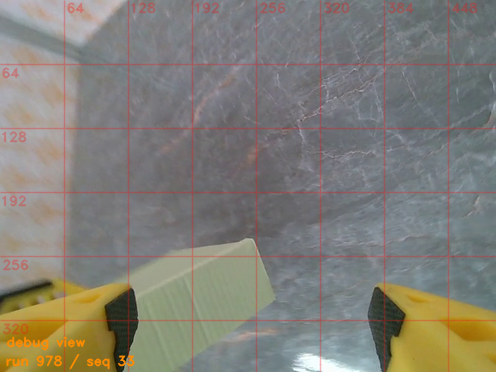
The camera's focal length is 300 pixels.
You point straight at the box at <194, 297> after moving 3.0 centimeters left and 5.3 centimeters down.
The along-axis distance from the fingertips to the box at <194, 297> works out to 4.9 centimeters.
